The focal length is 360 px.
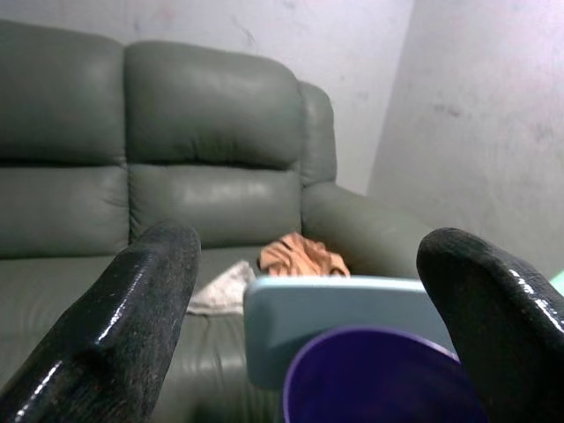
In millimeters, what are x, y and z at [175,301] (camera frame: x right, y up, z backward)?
(-25, -21, -82)

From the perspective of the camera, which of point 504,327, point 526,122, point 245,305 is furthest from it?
point 526,122

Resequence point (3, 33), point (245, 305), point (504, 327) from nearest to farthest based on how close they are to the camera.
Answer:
point (504, 327) < point (245, 305) < point (3, 33)

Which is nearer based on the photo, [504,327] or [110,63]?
[504,327]

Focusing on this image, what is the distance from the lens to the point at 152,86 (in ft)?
3.063

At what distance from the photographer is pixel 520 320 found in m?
0.063

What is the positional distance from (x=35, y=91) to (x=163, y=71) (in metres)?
0.301

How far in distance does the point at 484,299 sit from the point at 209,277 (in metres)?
0.843

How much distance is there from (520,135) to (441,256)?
1.212 m

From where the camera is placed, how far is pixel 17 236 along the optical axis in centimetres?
83.1

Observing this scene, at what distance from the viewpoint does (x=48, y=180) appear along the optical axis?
0.876 m

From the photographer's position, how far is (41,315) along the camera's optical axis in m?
0.686

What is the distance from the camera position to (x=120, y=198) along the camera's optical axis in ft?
3.088

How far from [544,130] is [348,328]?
0.907m

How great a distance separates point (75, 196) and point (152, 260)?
0.960 m

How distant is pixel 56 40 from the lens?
0.884 metres

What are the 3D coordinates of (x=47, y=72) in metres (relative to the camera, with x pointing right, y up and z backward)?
(-0.576, 0.333, -0.851)

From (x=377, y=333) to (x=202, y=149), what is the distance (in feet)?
2.304

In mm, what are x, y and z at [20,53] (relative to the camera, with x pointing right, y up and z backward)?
(-629, 373, -838)

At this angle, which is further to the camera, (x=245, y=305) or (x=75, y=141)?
(x=75, y=141)

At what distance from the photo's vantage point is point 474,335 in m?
0.077

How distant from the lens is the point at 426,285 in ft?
0.326

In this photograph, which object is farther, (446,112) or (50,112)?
(446,112)
